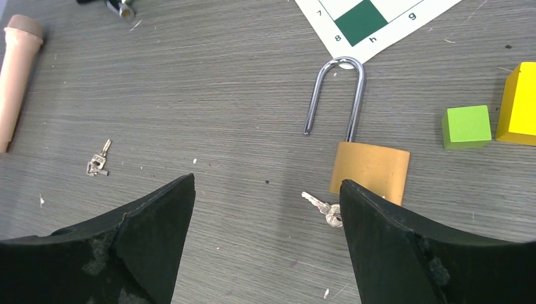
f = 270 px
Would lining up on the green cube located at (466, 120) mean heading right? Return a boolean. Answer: True
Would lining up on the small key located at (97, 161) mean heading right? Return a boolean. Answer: False
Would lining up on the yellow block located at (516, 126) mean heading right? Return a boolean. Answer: True
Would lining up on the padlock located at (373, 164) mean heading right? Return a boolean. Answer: True
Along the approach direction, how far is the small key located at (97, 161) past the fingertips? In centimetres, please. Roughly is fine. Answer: 14
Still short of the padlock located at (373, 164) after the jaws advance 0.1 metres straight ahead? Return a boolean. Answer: False
